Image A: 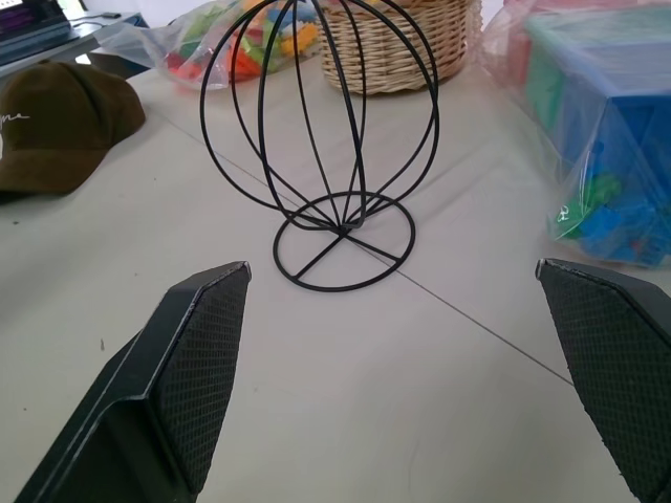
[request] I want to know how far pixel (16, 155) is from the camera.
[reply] 0.513 metres
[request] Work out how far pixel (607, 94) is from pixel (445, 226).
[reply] 0.140 metres
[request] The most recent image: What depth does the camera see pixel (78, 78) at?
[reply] 0.548 metres
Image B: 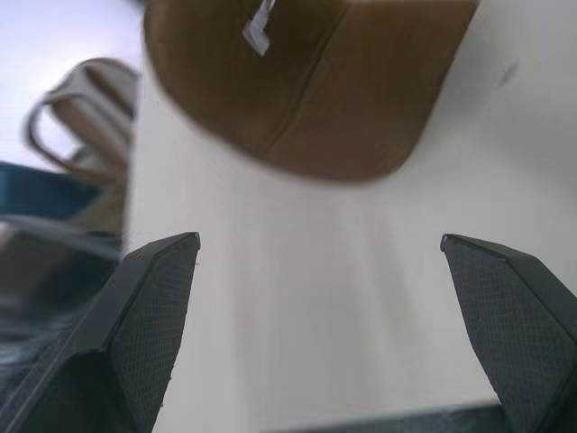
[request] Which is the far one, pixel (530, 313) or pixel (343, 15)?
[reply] Pixel (343, 15)
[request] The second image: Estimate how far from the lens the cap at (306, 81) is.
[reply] 0.220 metres
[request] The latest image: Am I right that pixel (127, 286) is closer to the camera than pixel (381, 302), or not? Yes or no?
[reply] Yes
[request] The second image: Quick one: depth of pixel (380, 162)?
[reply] 0.231 metres
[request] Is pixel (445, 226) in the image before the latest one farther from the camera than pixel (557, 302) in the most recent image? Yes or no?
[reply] Yes
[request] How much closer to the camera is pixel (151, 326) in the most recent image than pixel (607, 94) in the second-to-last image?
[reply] 0.151 metres
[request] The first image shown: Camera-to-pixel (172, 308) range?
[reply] 0.072 metres
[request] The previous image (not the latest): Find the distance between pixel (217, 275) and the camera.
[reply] 0.086 metres
